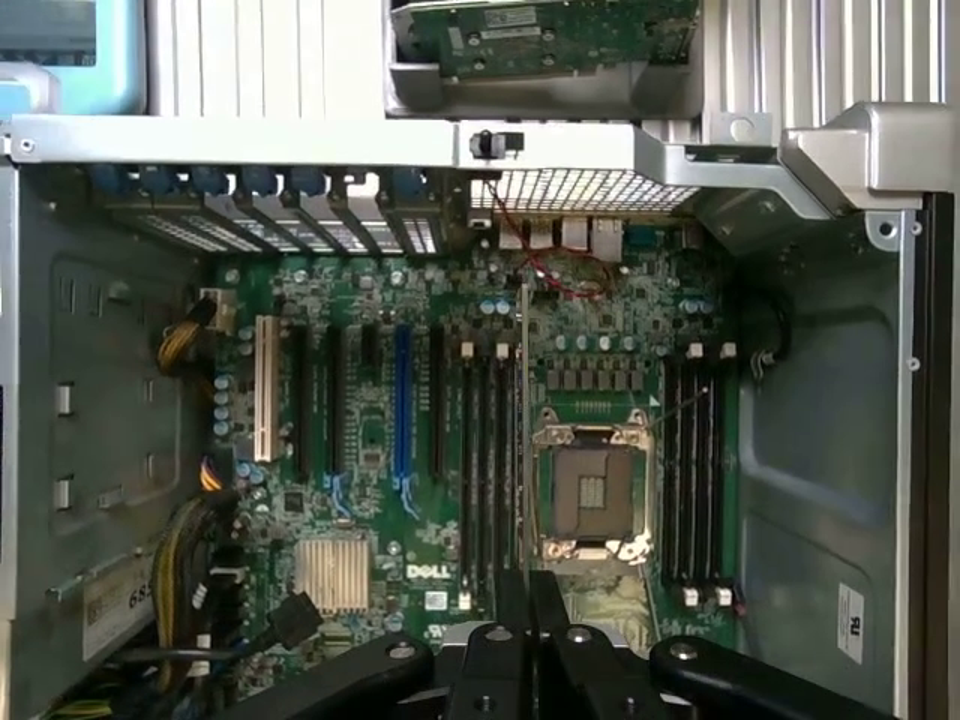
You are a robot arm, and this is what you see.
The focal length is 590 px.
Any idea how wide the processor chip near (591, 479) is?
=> 0.048 m or so.
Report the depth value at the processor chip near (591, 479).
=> About 0.363 m from the camera.
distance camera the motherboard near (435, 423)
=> Depth: 0.359 m.
